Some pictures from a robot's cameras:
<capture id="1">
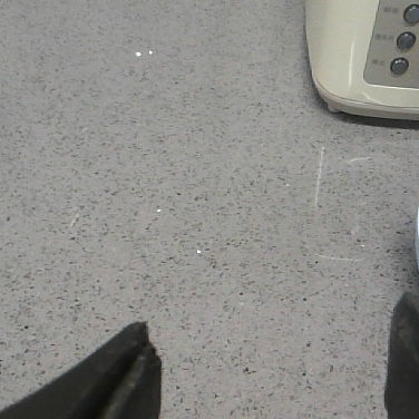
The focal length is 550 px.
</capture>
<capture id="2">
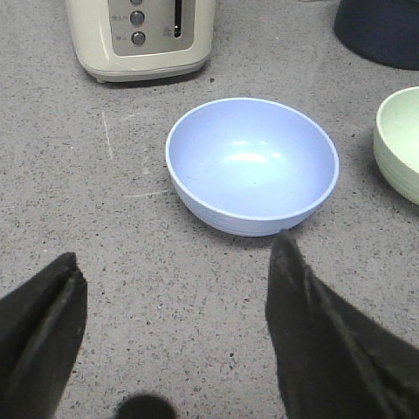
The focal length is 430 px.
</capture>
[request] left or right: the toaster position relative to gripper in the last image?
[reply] Left.
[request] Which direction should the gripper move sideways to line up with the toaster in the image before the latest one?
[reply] Right.
